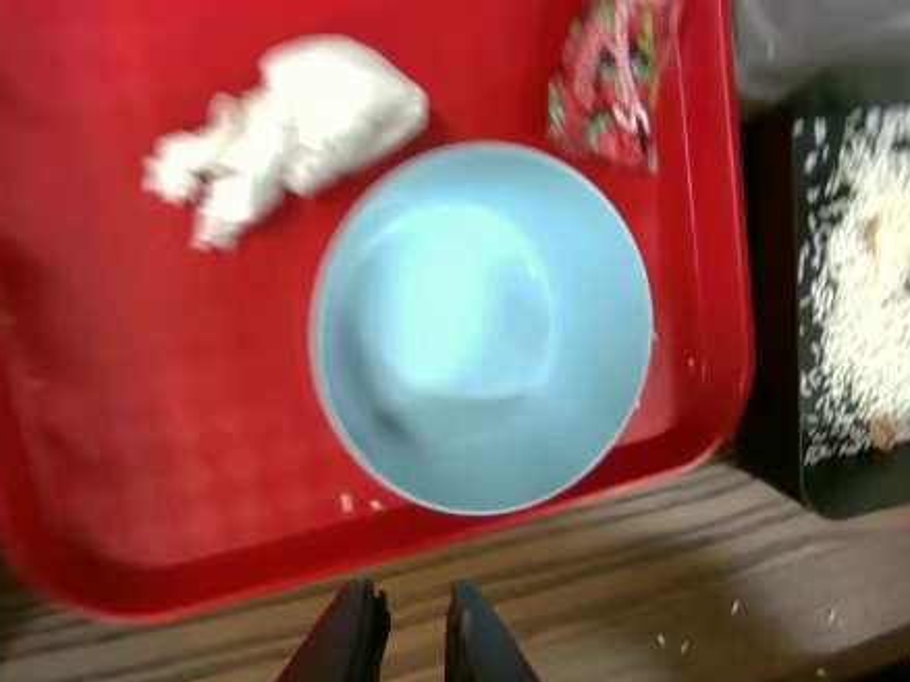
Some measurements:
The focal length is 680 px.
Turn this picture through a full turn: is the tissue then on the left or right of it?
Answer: left
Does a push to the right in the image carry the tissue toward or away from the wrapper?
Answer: toward
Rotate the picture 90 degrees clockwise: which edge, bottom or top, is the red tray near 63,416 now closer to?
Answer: top
